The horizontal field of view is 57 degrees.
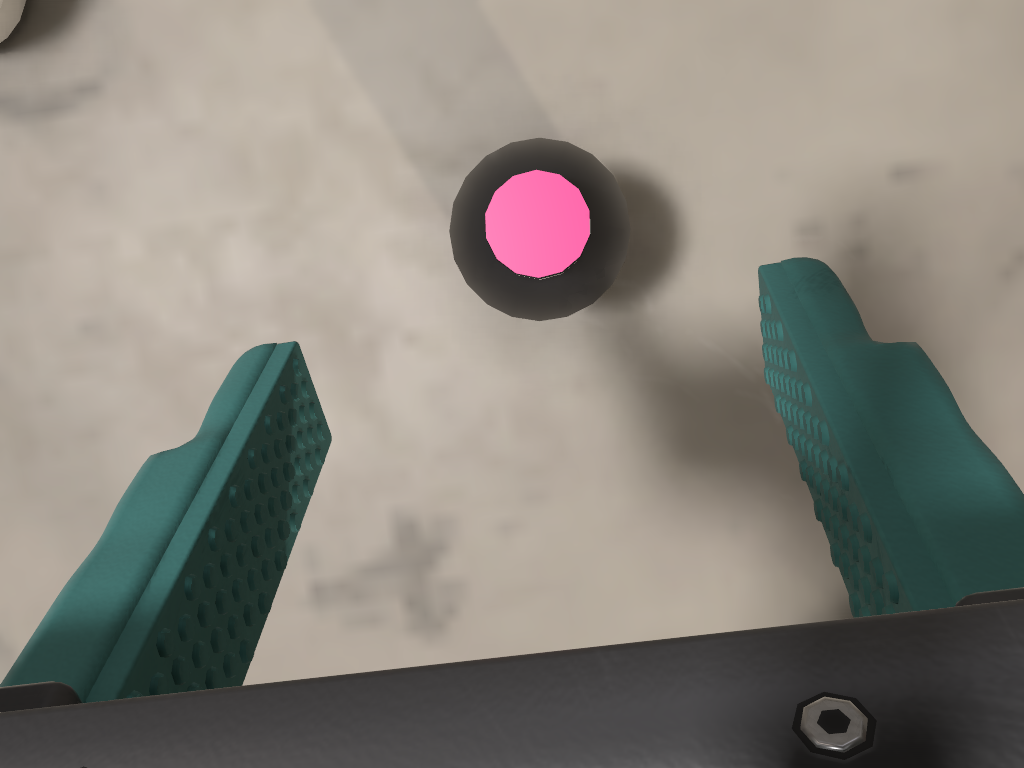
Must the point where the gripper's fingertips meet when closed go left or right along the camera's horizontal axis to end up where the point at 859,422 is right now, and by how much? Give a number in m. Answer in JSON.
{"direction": "right", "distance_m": 0.035}

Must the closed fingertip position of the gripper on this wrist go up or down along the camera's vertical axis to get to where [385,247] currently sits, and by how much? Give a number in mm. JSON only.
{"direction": "up", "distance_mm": 53}

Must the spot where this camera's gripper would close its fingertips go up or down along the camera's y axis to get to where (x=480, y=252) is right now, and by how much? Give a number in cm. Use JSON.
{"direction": "up", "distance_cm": 3.4}

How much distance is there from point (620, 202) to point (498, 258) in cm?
5.6

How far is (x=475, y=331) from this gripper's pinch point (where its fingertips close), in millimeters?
244

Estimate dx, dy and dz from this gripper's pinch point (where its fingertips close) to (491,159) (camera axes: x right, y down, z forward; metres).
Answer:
(-0.009, -0.064, 0.132)

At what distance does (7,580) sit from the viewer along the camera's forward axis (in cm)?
41.8

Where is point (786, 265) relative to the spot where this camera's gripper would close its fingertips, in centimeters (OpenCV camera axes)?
(3.7, -1.3, -1.4)

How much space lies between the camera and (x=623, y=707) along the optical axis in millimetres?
61

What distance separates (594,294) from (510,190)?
2.16 inches

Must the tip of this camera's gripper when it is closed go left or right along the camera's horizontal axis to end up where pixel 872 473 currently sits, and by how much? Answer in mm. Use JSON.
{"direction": "right", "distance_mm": 34}

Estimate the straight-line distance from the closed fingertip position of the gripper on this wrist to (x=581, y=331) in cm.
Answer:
24.3

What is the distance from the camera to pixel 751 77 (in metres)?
0.378

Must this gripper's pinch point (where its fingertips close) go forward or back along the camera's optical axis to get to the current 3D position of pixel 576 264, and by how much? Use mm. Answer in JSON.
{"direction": "forward", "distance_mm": 119}

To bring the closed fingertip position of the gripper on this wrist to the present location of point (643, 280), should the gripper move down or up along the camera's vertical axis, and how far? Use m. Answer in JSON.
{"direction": "up", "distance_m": 0.038}

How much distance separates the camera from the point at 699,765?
5.6 cm

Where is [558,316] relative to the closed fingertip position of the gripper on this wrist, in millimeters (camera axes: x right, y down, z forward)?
(11, -17, 140)

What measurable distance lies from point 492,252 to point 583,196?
0.031 m

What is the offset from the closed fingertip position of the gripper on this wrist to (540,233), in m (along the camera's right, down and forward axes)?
(0.004, -0.035, 0.095)

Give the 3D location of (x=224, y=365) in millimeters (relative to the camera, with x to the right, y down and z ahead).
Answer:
(-123, -8, 402)
